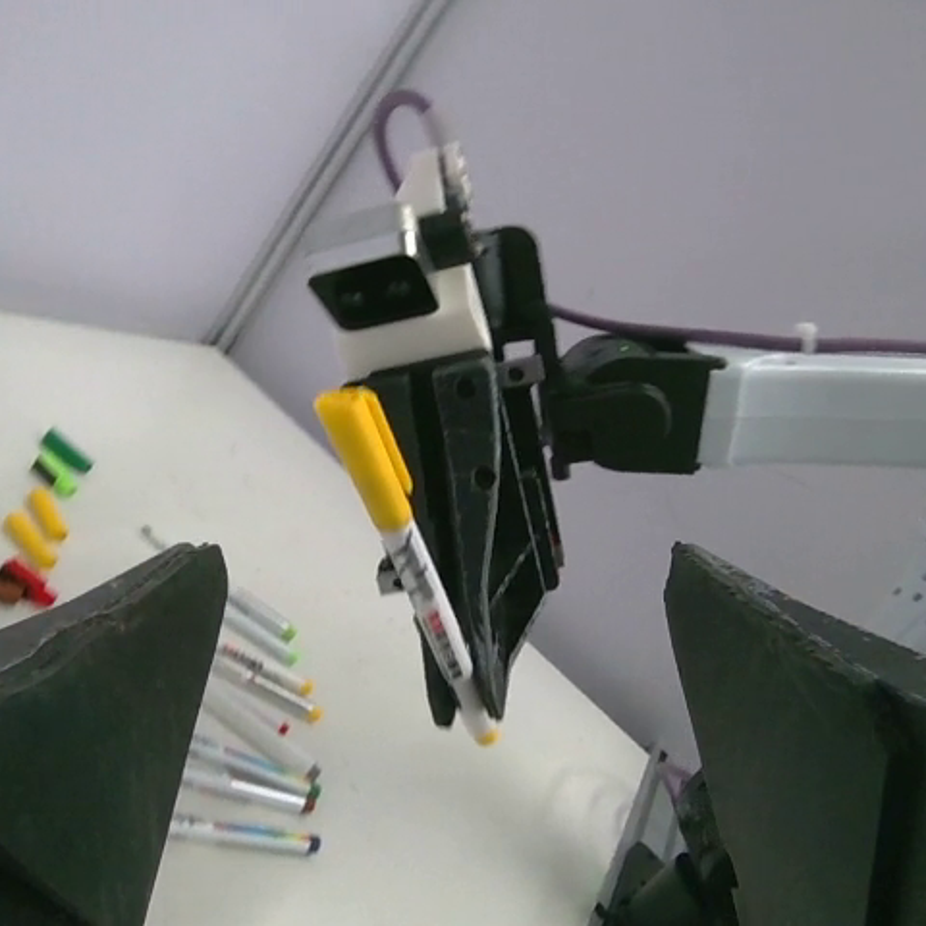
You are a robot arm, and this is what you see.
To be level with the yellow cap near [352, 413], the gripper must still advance 4.4 centimeters.
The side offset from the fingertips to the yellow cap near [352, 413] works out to 2.2 centimeters left.
